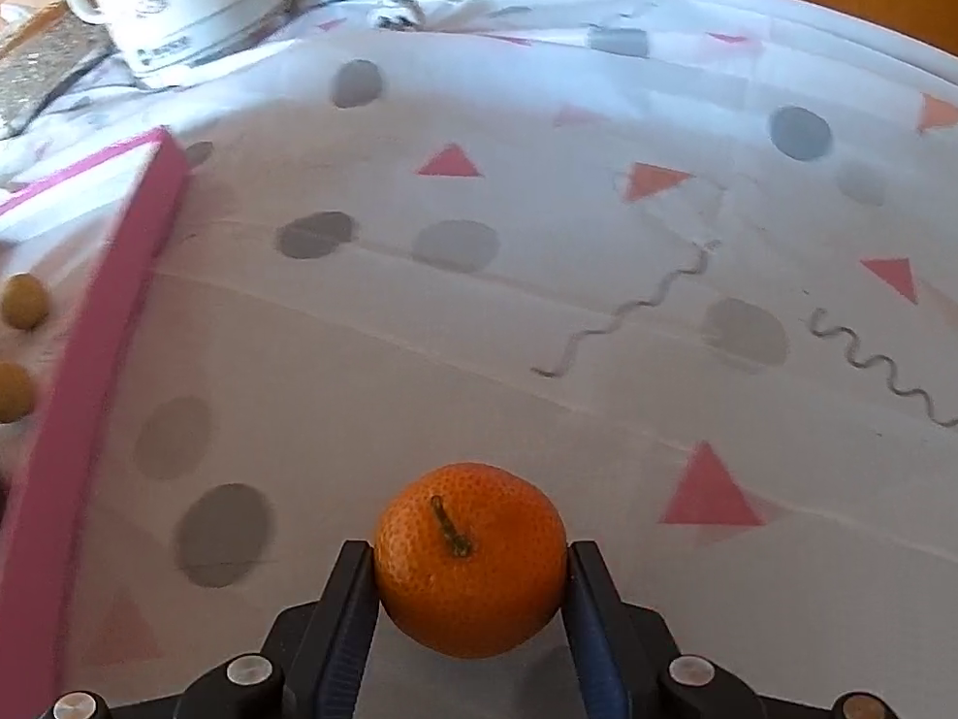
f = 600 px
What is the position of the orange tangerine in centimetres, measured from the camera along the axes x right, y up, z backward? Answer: (0.1, -2.9, -10.4)
